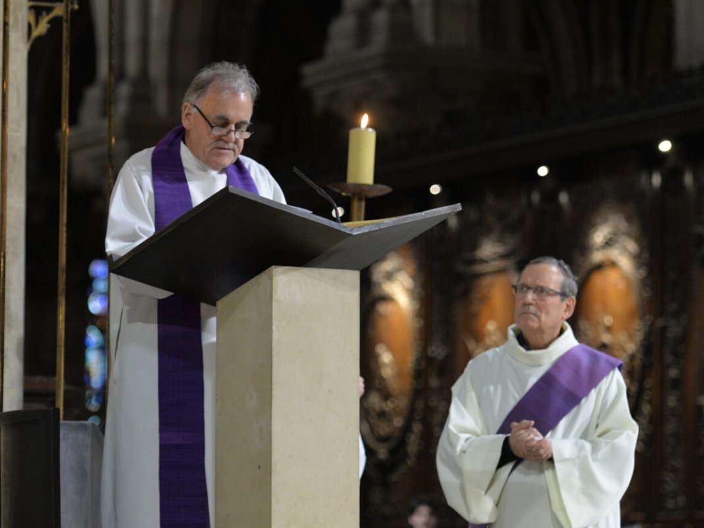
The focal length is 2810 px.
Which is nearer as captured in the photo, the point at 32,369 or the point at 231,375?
the point at 231,375

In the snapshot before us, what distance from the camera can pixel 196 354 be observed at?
7.58 metres

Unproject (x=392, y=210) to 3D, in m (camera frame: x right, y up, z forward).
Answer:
(0.36, 0.48, 25.25)

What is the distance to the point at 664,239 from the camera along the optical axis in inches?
785

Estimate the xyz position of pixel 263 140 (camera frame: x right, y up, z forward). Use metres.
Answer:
(-0.97, 1.34, 30.70)

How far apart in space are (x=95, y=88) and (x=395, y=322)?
7.44 meters

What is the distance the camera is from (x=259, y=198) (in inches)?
240

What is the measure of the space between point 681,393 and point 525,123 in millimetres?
3442

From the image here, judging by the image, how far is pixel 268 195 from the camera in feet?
26.6

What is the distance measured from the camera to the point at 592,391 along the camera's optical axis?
9.91m

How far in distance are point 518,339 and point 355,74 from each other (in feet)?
47.0

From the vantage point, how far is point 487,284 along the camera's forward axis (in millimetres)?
23150

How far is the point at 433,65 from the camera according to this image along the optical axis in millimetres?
24275

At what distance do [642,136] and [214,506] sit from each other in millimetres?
13013

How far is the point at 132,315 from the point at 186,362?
0.63 ft

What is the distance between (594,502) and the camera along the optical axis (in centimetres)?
953

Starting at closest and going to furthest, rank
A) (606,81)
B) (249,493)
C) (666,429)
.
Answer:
1. (249,493)
2. (666,429)
3. (606,81)

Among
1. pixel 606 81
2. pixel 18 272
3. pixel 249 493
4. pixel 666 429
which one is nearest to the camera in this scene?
pixel 249 493

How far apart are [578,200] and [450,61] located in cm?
322

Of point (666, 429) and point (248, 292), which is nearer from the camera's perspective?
point (248, 292)

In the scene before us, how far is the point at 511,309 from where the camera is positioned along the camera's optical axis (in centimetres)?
2248

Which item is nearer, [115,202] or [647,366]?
[115,202]

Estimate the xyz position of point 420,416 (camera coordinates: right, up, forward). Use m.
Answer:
(0.58, -1.29, 23.92)
